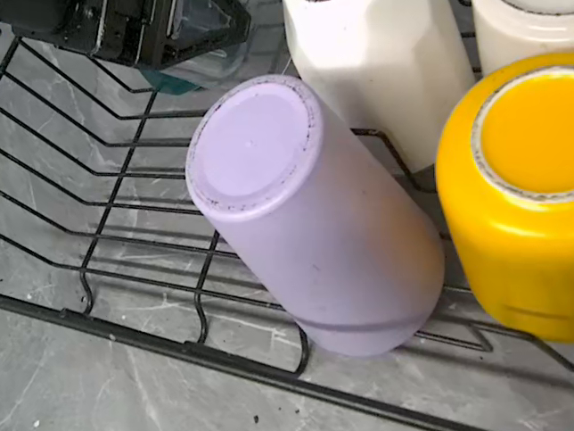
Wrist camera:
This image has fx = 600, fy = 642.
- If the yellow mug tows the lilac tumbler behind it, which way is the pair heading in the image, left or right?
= right
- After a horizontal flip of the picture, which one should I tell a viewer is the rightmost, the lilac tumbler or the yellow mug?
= the lilac tumbler
